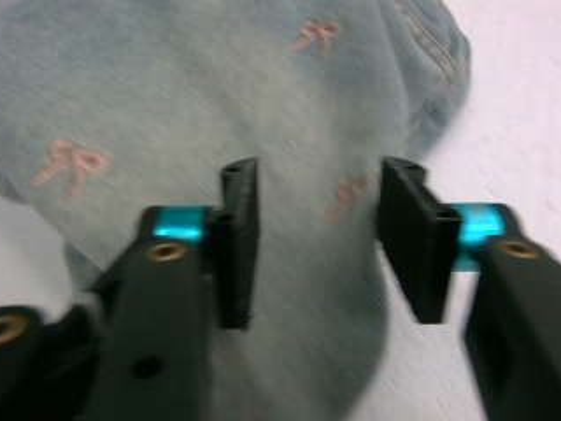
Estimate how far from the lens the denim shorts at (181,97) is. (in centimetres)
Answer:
13.9
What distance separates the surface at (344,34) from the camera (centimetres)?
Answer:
14.7
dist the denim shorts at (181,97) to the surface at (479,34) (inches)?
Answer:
7.9
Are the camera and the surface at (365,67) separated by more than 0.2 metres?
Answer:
No
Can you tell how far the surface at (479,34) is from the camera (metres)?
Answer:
0.235
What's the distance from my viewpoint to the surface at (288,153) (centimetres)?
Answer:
13.7
